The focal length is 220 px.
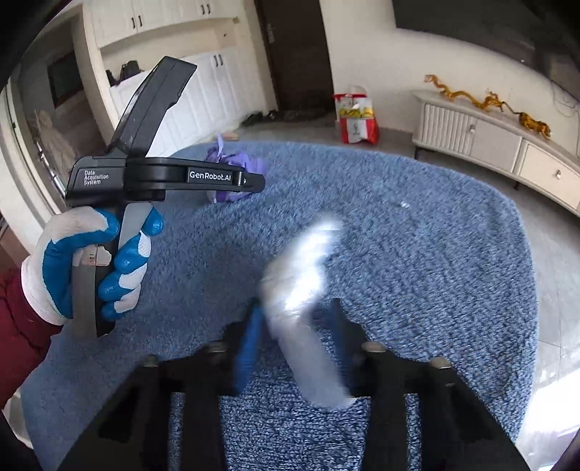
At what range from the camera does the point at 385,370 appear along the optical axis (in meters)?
0.064

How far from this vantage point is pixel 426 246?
145 millimetres

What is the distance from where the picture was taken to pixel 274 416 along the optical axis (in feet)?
0.303

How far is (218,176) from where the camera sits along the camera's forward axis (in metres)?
0.135

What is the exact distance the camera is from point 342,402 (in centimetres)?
9.0

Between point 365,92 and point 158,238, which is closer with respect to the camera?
point 158,238

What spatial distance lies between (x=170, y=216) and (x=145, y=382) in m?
0.222

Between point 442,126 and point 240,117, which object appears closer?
point 442,126

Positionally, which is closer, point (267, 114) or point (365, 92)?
point (365, 92)

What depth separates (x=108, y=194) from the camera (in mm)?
89

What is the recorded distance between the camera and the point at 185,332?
13.4 centimetres

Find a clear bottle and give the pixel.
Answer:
(300,308)

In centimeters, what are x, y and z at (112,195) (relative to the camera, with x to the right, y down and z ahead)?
(-10.2, -2.9, 9.1)

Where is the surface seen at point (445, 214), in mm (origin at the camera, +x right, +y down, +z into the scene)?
(131, -28, 161)

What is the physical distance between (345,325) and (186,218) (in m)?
0.204

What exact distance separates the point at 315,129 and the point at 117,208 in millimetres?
1799

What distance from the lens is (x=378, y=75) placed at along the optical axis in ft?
3.425

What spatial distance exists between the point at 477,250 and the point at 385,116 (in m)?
1.507
